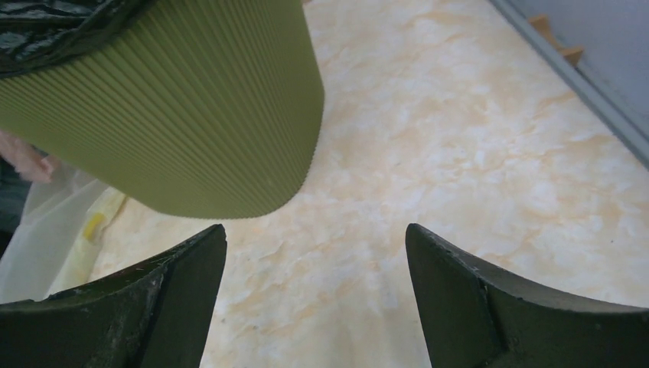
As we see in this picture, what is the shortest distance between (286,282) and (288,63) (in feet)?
0.566

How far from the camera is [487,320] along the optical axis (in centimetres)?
7.8

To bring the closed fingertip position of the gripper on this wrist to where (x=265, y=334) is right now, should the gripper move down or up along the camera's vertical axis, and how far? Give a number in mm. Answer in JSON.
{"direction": "down", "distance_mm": 93}

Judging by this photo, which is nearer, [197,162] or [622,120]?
[197,162]

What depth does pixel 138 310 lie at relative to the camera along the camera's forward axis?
7.7cm

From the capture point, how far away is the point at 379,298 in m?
0.243

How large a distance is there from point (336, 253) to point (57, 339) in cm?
22.5

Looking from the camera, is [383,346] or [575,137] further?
[575,137]

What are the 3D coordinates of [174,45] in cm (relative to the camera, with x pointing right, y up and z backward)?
(-7.7, 7.2, -16.8)

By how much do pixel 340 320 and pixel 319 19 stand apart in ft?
1.283

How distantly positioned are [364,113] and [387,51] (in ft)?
0.312

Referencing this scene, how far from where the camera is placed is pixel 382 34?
402mm

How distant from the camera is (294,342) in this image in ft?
0.798

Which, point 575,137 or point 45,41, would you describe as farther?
point 575,137

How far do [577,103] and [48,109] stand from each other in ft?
1.259

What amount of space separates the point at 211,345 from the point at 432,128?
0.266m

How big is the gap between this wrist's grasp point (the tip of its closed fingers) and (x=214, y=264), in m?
0.045

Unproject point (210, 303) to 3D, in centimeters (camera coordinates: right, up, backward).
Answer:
(-4.4, -4.5, -12.6)

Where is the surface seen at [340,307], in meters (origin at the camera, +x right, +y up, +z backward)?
(0.012, -0.090, -0.247)

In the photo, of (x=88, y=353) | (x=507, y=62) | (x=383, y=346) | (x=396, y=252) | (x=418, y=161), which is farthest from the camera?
(x=507, y=62)

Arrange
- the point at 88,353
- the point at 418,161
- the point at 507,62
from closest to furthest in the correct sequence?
the point at 88,353 → the point at 418,161 → the point at 507,62

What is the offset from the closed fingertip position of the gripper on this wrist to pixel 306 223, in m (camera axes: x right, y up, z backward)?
(-0.012, -0.012, -0.144)

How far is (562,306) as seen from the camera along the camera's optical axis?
6.4 cm

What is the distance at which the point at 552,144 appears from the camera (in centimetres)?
26.9

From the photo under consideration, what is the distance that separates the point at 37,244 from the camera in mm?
321

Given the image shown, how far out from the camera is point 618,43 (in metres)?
0.315

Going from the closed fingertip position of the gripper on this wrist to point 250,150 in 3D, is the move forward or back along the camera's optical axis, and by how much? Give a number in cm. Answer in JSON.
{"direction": "forward", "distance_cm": 9.5}
